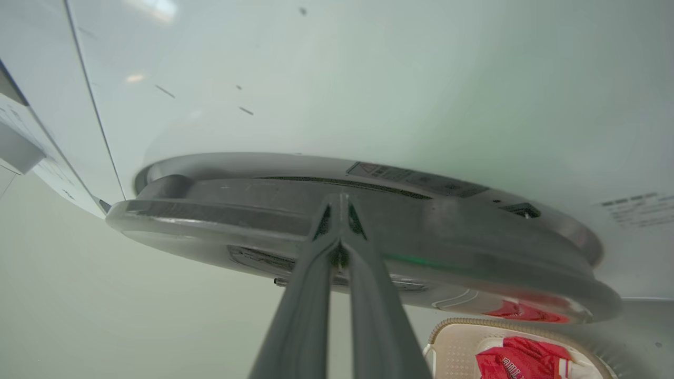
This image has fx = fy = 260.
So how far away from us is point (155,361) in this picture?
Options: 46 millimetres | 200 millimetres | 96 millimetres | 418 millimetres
418 millimetres
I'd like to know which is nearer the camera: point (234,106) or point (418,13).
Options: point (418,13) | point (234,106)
point (418,13)
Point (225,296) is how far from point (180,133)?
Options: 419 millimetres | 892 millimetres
419 millimetres
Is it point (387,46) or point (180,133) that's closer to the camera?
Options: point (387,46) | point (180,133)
point (387,46)
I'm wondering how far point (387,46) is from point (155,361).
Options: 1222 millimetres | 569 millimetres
569 millimetres
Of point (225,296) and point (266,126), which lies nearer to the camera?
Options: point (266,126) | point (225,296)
point (266,126)
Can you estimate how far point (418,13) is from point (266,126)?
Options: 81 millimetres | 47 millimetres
81 millimetres
